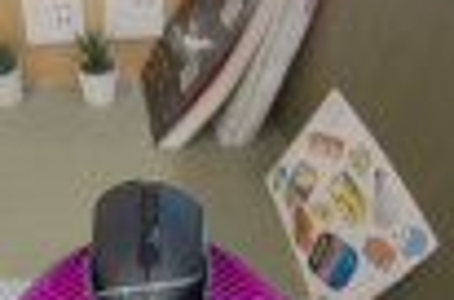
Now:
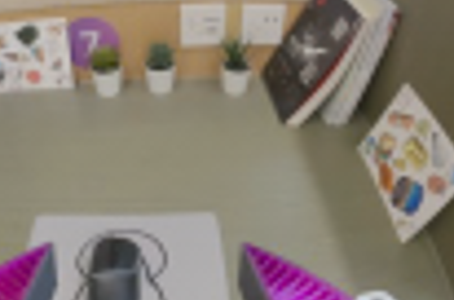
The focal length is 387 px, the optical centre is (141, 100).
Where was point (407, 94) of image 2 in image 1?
[336, 107]
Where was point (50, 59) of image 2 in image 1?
out of view
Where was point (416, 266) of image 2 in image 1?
out of view
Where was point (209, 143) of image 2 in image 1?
[49, 175]
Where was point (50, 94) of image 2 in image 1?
out of view
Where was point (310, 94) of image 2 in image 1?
[192, 104]
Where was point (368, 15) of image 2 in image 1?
out of view
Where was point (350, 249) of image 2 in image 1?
out of view
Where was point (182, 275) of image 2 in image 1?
out of view
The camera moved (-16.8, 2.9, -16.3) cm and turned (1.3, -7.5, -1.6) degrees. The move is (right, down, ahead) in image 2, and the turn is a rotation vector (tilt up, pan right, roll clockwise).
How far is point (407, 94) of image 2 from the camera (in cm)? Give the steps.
Same point in image 1: (336, 107)
Lens distortion: too large to triangulate
Depth: about 50.4 cm
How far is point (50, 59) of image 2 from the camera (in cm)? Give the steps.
Same point in image 1: out of view, so can't triangulate
Depth: about 75.9 cm
